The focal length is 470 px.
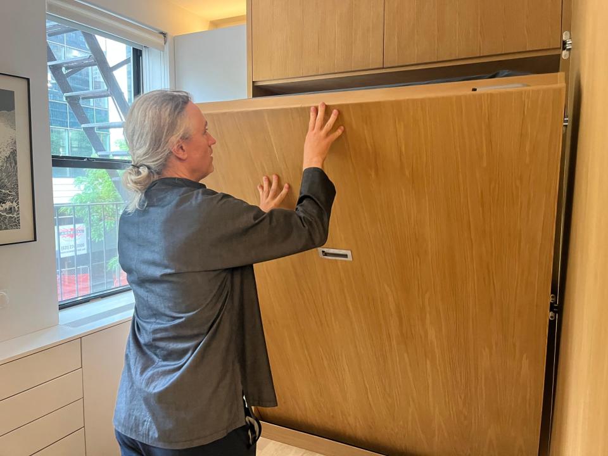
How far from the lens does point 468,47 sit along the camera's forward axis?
1391 millimetres

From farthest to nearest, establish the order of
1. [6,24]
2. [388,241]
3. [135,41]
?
[135,41]
[6,24]
[388,241]

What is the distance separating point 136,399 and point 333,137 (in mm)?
899

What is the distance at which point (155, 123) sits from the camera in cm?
124

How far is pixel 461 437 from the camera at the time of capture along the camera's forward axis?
179 centimetres

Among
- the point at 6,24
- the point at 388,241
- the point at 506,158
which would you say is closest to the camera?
the point at 506,158

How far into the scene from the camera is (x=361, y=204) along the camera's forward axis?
1.43 m

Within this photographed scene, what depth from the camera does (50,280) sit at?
2.35m

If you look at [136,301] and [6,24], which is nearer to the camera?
[136,301]

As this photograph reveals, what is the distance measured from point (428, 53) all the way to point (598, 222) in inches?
34.4

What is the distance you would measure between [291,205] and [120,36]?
189cm

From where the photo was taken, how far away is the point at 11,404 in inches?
75.7

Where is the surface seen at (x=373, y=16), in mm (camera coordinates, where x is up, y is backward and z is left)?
(674, -1504, -221)

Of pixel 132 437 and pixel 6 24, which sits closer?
pixel 132 437

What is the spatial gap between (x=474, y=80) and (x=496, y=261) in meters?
0.52

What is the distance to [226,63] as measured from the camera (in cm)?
288

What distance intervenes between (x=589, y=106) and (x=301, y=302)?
1.15 m

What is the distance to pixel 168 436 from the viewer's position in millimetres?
1229

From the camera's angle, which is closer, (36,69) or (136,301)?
(136,301)

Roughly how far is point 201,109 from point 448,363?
1.19 meters

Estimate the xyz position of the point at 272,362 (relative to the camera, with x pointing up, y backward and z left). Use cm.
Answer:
(-58, -202, 13)

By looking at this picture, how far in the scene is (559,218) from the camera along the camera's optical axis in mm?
1433

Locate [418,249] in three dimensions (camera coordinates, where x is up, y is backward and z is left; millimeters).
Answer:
(-65, -1451, -352)
